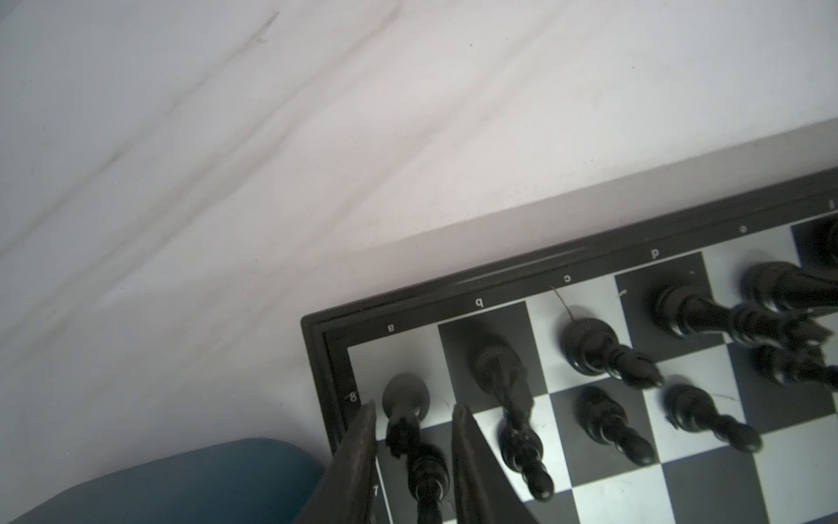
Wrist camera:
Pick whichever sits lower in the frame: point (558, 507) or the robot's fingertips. point (558, 507)
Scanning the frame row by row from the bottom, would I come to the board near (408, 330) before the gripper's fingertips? no
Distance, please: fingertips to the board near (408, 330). roughly 0.031 meters
